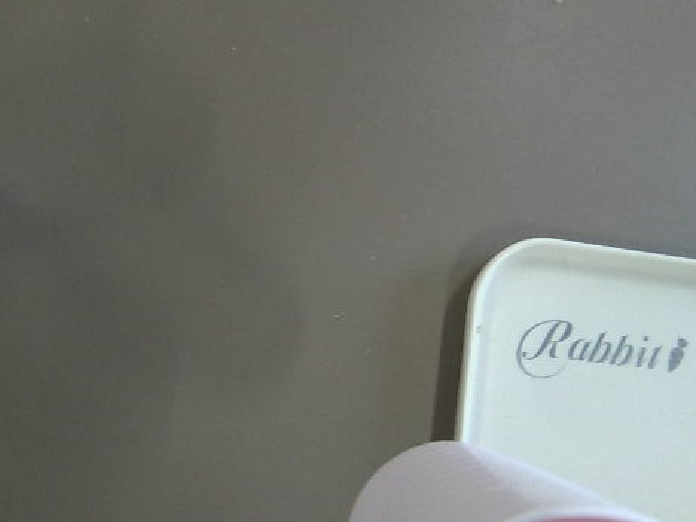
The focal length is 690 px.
Operator: What's the depth to the spot at (402, 11) (m)?
Robot: The spot at (402, 11) appears at a camera distance of 0.325 meters.
Operator: Q: distance between the spot at (579, 333) and the spot at (402, 11) (m)?
Robot: The straight-line distance between the spot at (579, 333) and the spot at (402, 11) is 0.173 meters.
Operator: Depth reading at the spot at (408, 341) (m)?
Robot: Along the camera's viewing axis, the spot at (408, 341) is 0.314 meters out.
Operator: Need depth of the spot at (366, 171) from the camera. Give it in m.
Robot: Seen from the camera, the spot at (366, 171) lies at a depth of 0.315 meters.
Operator: Which is at a greater distance from the camera, the spot at (14, 427) or the spot at (579, 333)?
Robot: When the spot at (14, 427) and the spot at (579, 333) are compared by camera distance, the farther is the spot at (579, 333).
Operator: How far does the spot at (174, 452) lie from the point of view of this shot (m)?
Robot: Measured from the camera, the spot at (174, 452) is 0.286 meters away.
